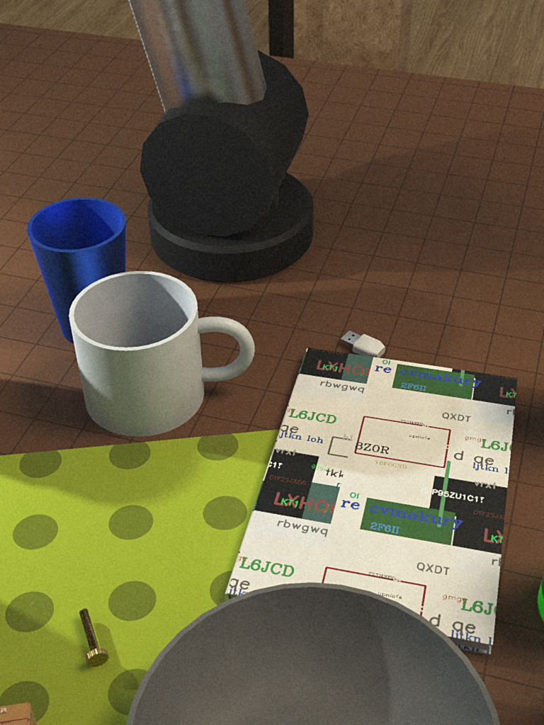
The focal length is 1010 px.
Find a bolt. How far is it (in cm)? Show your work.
Pixel: (95, 651)
Endpoints: (87, 609), (98, 666)
Apparent size = √((98 - 87)² + (666 - 609)²) = 58 px
Actual size ≈ 3.4 cm
Depth = focal length × actual size / apparent size = 1010 × 3.4 / 58 = 59.2 cm
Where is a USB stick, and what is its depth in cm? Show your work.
Pixel: (363, 344)
Endpoints: (342, 336), (382, 353)
Apparent size = √((382 - 342)² + (353 - 336)²) = 43 px
Actual size ≈ 3.4 cm
Depth = focal length × actual size / apparent size = 1010 × 3.4 / 43 = 79.9 cm
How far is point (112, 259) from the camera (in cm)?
70.7
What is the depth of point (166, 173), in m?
0.77
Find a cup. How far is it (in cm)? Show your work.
Pixel: (76, 233)
Endpoints: (44, 280), (125, 251)
Apparent size = √((125 - 44)² + (280 - 251)²) = 86 px
Actual size ≈ 6.1 cm
Depth = focal length × actual size / apparent size = 1010 × 6.1 / 86 = 71.6 cm
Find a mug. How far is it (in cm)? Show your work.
Pixel: (154, 371)
Endpoints: (78, 365), (249, 332)
Apparent size = √((249 - 78)² + (365 - 332)²) = 174 px
Actual size ≈ 11.5 cm
Depth = focal length × actual size / apparent size = 1010 × 11.5 / 174 = 66.8 cm
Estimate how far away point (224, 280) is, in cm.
80.6
